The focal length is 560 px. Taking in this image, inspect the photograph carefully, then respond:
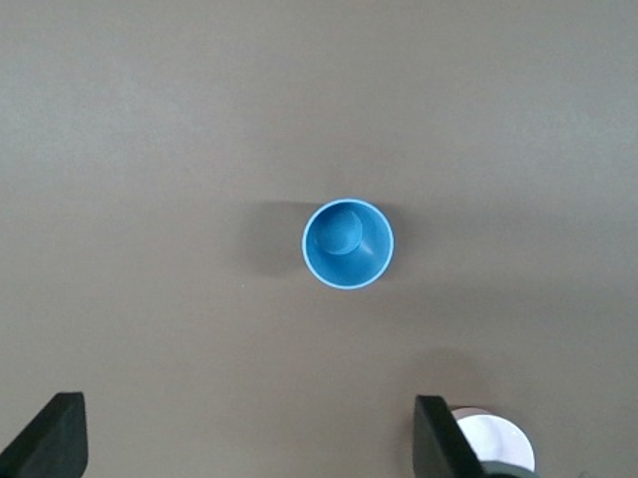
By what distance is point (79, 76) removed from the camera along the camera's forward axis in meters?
0.573

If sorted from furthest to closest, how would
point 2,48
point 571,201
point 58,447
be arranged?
1. point 571,201
2. point 2,48
3. point 58,447

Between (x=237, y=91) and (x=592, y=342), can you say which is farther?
(x=592, y=342)

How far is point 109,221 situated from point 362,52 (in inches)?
12.99

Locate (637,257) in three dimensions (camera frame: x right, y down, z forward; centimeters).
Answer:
(35.7, 2.0, 64.7)

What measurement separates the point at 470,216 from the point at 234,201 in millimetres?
260

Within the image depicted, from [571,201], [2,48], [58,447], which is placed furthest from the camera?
[571,201]

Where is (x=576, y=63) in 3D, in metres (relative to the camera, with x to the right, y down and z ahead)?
(0.279, -0.191, 0.613)

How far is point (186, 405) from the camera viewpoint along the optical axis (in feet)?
2.063

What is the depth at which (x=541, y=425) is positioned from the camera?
2.178 feet

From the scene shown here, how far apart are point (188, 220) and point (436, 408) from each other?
1.624 ft

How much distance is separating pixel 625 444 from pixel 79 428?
2.303 feet

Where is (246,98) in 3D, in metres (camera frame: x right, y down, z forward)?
(-0.079, -0.151, 0.590)

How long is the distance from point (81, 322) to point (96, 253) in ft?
0.264

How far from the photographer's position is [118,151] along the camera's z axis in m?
0.587

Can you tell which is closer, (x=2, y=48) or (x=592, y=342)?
(x=2, y=48)

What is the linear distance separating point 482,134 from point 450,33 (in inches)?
4.47

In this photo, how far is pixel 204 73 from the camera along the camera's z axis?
58.3 centimetres

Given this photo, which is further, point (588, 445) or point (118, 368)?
point (588, 445)

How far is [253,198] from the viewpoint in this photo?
0.605 meters

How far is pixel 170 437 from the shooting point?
24.88 inches

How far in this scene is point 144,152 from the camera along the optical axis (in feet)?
1.933

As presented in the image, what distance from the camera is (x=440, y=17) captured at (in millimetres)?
595
